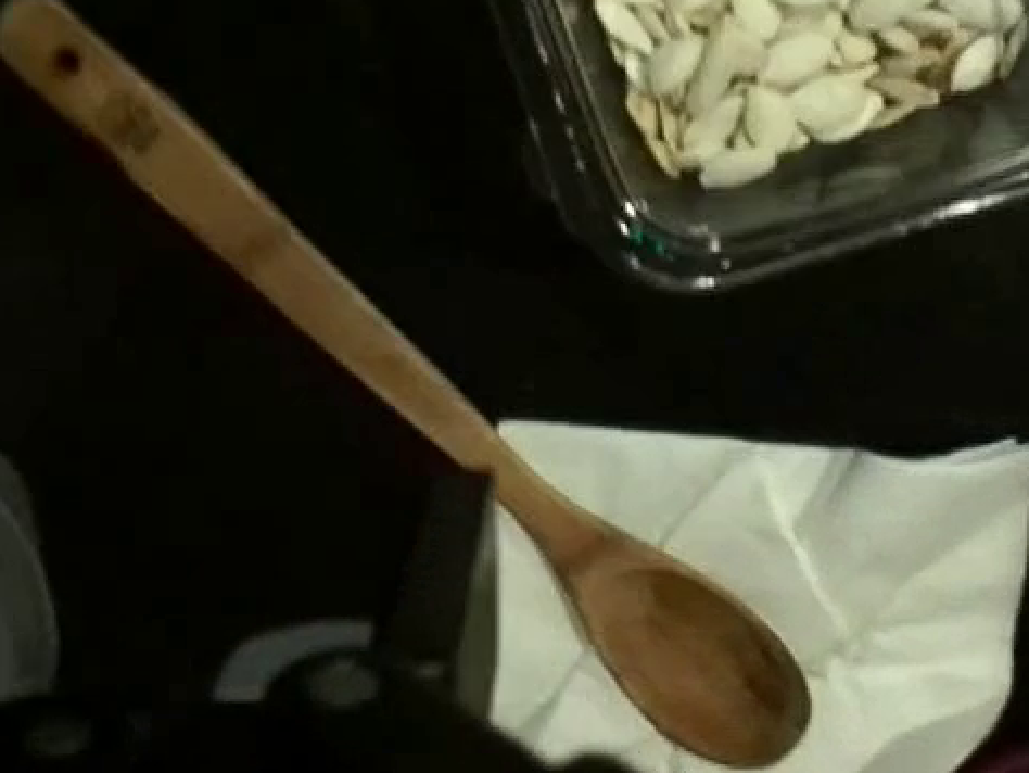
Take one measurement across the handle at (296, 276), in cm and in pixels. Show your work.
Physical size: about 20.6 cm
Edges: (6, 4), (563, 527)
Size in the image = sqrt((563 - 6)^2 + (527 - 4)^2) = 764 px
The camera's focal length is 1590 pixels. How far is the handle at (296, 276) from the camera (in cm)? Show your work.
Depth = focal length * physical size / size in the image = 1590 * 20.6 / 764 = 42.9 cm
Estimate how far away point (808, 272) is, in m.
0.439
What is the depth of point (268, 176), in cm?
43.0
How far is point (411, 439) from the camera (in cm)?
45.5
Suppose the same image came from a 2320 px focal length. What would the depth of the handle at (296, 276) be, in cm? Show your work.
Depth = focal length * physical size / size in the image = 2320 * 20.6 / 764 = 62.6 cm
